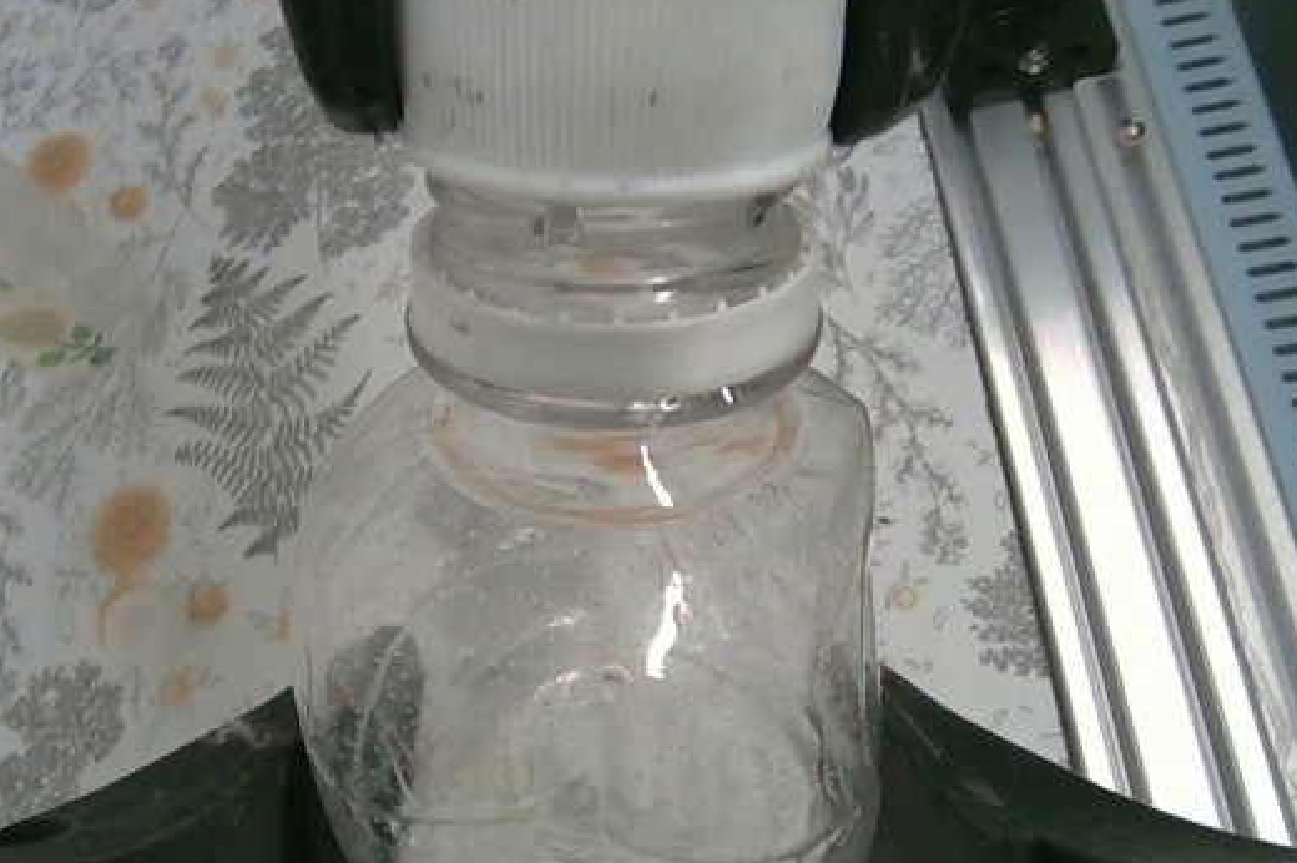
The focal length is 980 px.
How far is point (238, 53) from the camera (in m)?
0.506
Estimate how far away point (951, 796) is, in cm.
8.9
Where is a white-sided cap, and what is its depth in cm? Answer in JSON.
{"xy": [582, 63], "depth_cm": 5.5}
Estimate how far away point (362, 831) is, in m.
0.087
